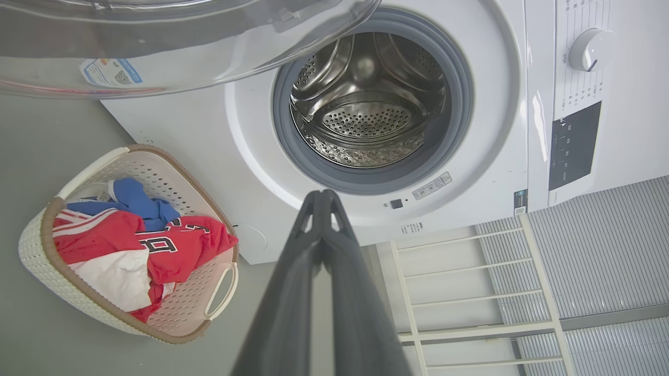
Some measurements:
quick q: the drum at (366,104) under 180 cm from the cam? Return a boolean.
True
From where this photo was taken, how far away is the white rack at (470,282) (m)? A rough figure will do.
1.60
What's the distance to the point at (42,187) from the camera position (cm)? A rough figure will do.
40
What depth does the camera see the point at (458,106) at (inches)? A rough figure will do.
17
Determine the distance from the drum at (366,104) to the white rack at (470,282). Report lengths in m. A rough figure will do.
1.40
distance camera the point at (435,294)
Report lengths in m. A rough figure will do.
1.68
